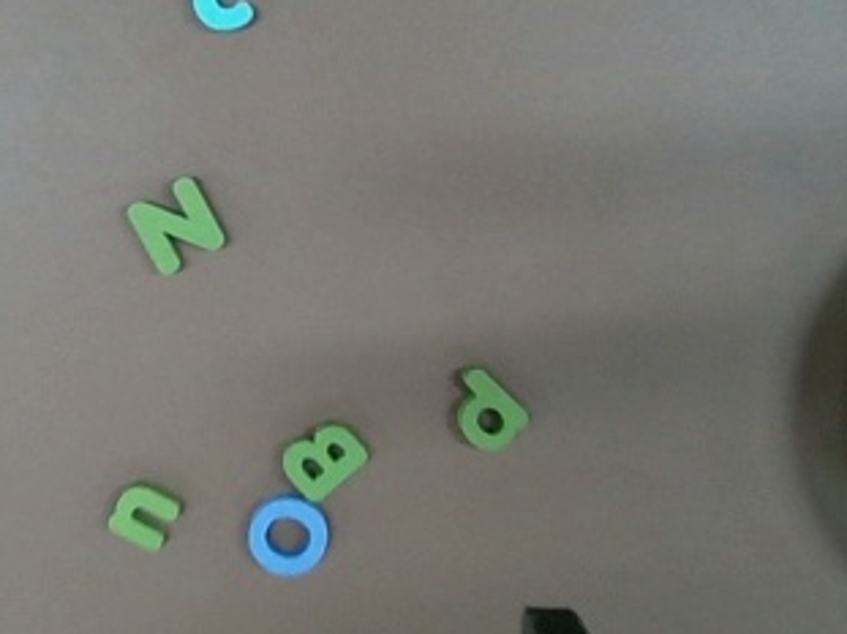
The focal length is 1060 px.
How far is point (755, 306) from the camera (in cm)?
43.5
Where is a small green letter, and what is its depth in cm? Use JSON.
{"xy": [320, 463], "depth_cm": 43.2}
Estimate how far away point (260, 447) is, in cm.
43.8
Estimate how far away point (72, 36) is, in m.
0.415
